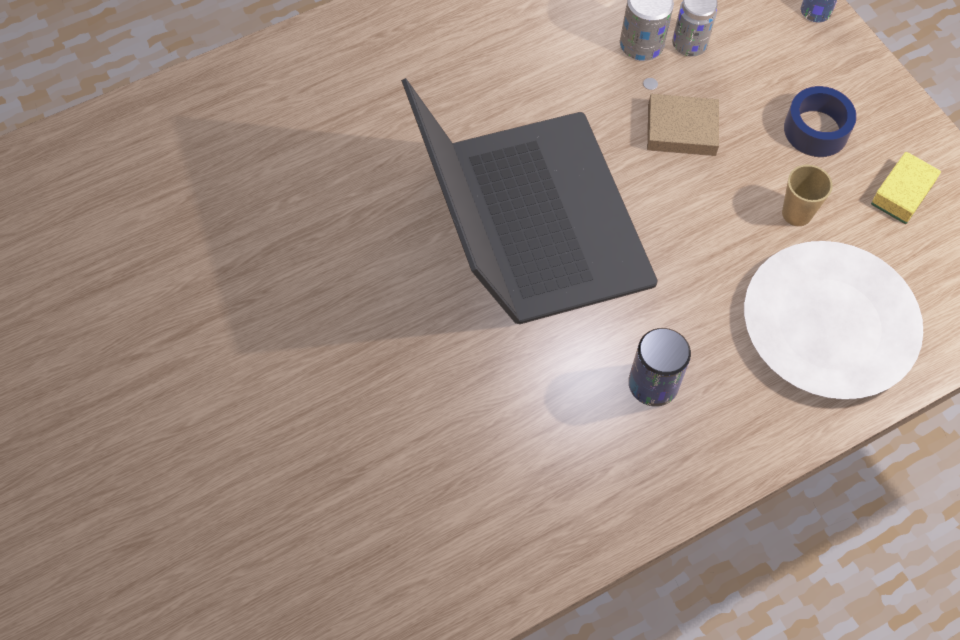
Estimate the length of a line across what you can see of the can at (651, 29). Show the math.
True size ≈ 7.2 cm
Edges: (623, 24), (667, 32)
Size in the image = √((667 − 623)² + (32 − 24)²) = 45 px
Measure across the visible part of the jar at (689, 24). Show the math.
True size ≈ 5.8 cm
Edges: (676, 21), (711, 30)
Size in the image = √((711 − 676)² + (30 − 21)²) = 36 px
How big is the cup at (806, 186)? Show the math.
True size ≈ 9.3 cm
Edges: (784, 218), (820, 168)
Size in the image = √((820 − 784)² + (218 − 168)²) = 62 px
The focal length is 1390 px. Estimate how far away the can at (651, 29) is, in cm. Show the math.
Distance from the camera = focal length × true size / size in the image = 1390 × 7.2 / 45 = 222.4 cm
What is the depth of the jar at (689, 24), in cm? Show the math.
Distance from the camera = focal length × true size / size in the image = 1390 × 5.8 / 36 = 223.9 cm
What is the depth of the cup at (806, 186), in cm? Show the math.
Distance from the camera = focal length × true size / size in the image = 1390 × 9.3 / 62 = 208.5 cm
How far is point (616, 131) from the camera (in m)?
2.22
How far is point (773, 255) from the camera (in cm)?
209.6
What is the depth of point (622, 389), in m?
2.01
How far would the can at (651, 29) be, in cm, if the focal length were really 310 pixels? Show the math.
Distance from the camera = focal length × true size / size in the image = 310 × 7.2 / 45 = 49.6 cm
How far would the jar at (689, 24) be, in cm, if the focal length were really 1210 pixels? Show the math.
Distance from the camera = focal length × true size / size in the image = 1210 × 5.8 / 36 = 194.9 cm
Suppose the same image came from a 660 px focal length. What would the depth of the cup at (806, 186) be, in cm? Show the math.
Distance from the camera = focal length × true size / size in the image = 660 × 9.3 / 62 = 99.0 cm
